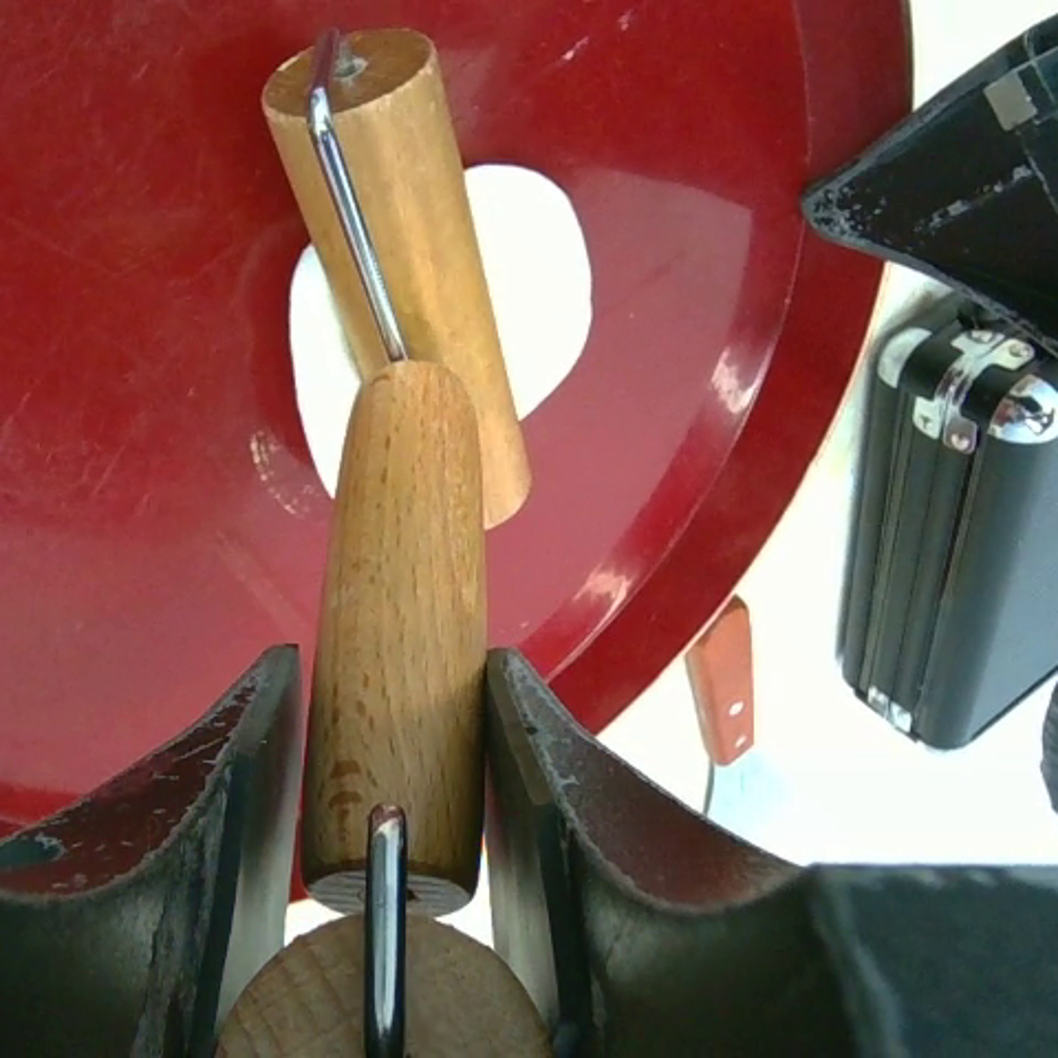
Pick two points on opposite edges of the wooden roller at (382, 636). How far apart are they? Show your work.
Actual span ≈ 2.5 cm
Opposite edges: (318, 635), (486, 639)
Span in the image = √((486 − 318)² + (639 − 635)²) = 168 px
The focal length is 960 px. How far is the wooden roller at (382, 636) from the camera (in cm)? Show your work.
Distance = focal length × actual span ÷ span in the image = 960 × 2.5 ÷ 168 = 14.3 cm
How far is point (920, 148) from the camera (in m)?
0.227
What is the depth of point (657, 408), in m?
0.293
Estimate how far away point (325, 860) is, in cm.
11.7
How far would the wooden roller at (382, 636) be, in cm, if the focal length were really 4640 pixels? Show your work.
Distance = focal length × actual span ÷ span in the image = 4640 × 2.5 ÷ 168 = 69.0 cm
